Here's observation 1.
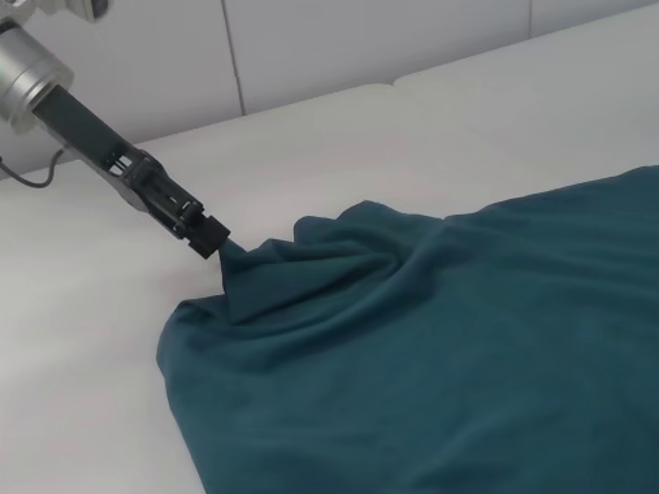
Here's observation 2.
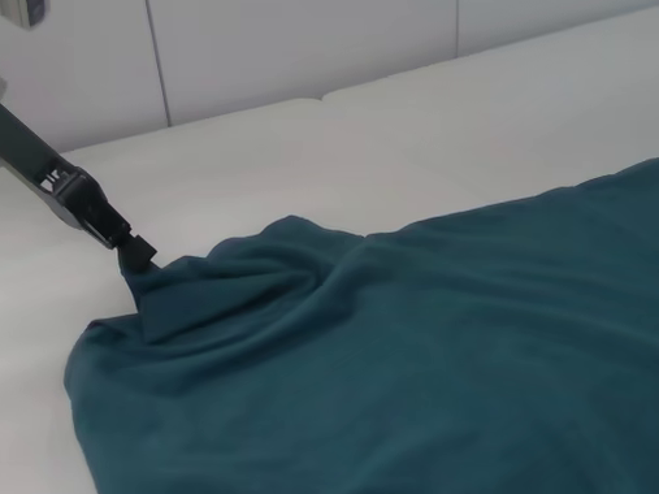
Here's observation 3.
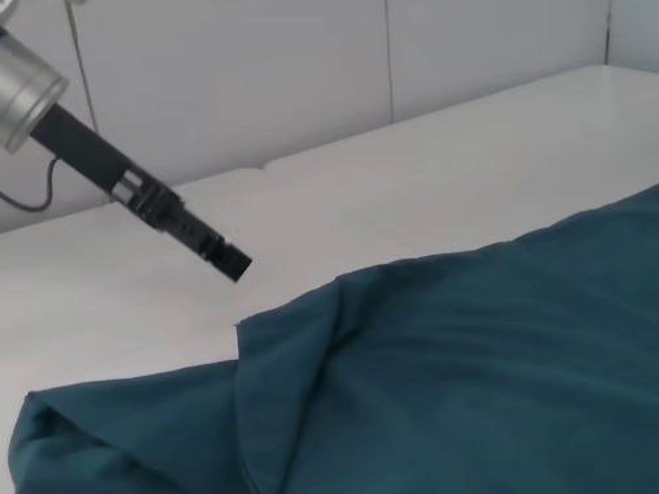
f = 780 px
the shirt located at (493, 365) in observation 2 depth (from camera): 0.46 meters
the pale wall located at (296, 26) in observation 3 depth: 0.90 meters
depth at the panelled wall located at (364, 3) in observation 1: 0.87 meters
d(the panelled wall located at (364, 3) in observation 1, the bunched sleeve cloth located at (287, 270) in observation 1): 0.44 meters
